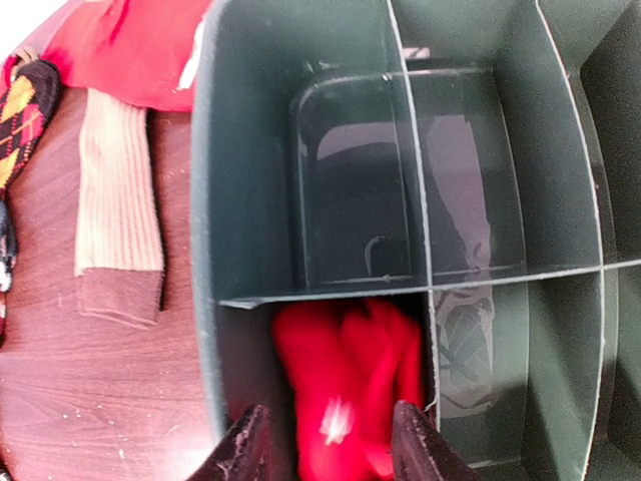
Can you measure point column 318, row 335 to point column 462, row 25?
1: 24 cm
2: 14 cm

2: 14 cm

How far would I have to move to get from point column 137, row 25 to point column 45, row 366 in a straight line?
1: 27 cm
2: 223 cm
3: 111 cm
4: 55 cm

1: 27 cm

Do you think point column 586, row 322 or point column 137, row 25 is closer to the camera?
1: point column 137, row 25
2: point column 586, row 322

2: point column 586, row 322

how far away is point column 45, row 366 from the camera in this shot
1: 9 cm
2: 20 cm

2: 20 cm

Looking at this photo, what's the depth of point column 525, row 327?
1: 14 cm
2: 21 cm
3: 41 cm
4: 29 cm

1: 14 cm

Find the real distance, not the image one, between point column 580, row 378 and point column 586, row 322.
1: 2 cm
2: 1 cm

1: 2 cm

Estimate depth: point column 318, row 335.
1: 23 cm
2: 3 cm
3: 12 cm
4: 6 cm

3: 12 cm

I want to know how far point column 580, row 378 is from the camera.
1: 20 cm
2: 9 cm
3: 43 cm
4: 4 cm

2: 9 cm

